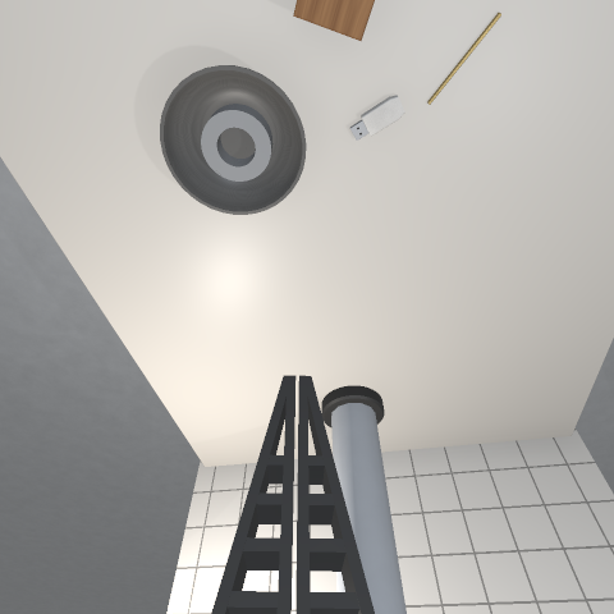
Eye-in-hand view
How far would the fingers have to move in a straight line to touch the bowl at column 236, row 142? [m] Tell me briefly.
My estimate: 0.289 meters.
How far would the fingers have to move in a straight line to touch the roll of tape at column 221, row 157? [m] Tell me briefly.
My estimate: 0.274 meters.
How far would the fingers have to move in a straight line to touch the plug at column 379, row 118? [m] Tell me briefly.
My estimate: 0.285 meters.
How far would the fingers have to move in a straight line to touch point column 321, row 339? [m] Tell me briefly.
My estimate: 0.390 meters.
